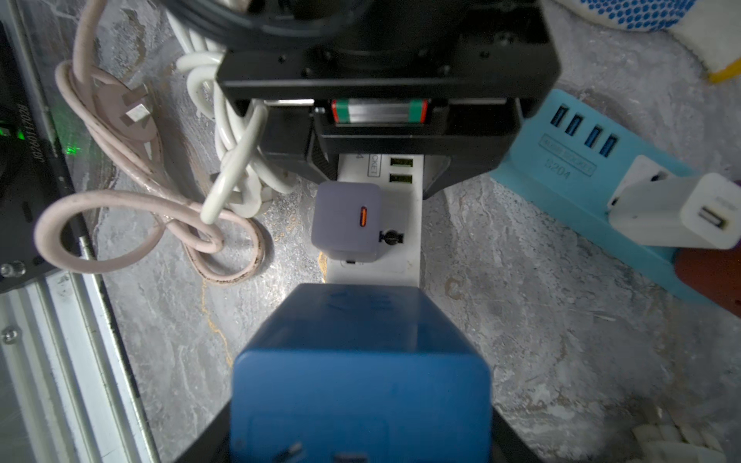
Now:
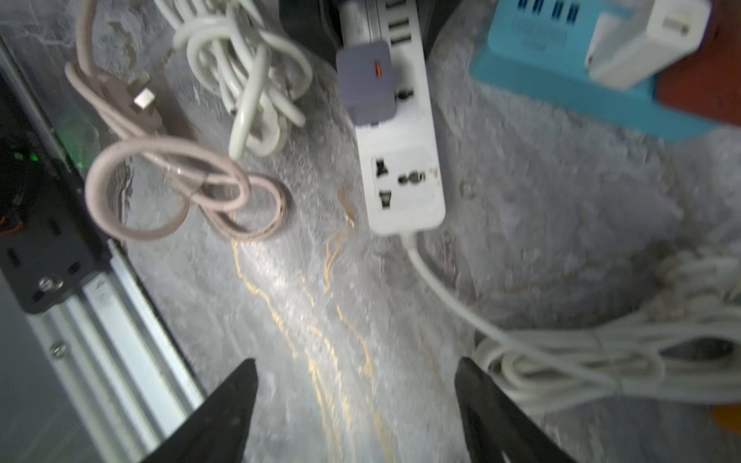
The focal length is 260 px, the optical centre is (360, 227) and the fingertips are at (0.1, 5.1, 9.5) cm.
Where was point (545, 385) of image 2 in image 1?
out of view
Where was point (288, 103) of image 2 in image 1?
[274, 178]
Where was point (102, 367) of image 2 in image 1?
[49, 362]
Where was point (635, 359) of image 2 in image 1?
out of view
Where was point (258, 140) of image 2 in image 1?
[238, 203]
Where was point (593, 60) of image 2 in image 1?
[617, 204]
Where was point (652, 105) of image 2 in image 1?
[668, 268]
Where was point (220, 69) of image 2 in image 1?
[216, 114]
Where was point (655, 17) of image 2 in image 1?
[692, 203]
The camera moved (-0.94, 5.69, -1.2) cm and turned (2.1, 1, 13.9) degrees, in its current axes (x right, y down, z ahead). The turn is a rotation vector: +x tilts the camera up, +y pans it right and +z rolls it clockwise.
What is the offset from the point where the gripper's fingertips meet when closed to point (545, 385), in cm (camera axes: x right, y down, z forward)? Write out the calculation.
In image 1: out of view, so can't triangulate
Depth: about 17.1 cm
Right of the camera: about 12.2 cm
Down from the camera: about 9.7 cm
From the fingertips = (right, down, depth) - fingertips = (12.2, 9.7, 17.1) - (0.1, 5.1, 9.5) = (12.1, 4.6, 7.6) cm
If I closed now, would that point be between the fingertips? no
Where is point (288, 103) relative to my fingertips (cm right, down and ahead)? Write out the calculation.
In image 1: (274, 178)
Lens distortion: small
Corrected for the turn = (274, 178) rotated by (-2.1, -1, -13.9) degrees = (261, 210)
Shift in y = 210 - 103 = 107 px
Pixels from centre = 210 - 227 = -17 px
Depth = (focal length * move down - pixels from centre * move ahead) / shift = (260 * 5.69 - (-17) * (-1.2)) / 107 = (1479.4 - 20.4) / 107 = 1459 / 107 = 13.6 cm
Right of the camera: about -3.8 cm
Down from the camera: about -6.0 cm
From the fingertips = (right, down, depth) - fingertips = (-3.8, -6.0, 13.6) - (0.1, 5.1, 9.5) = (-3.9, -11.1, 4.1) cm
If I closed now, would that point be between the fingertips? no
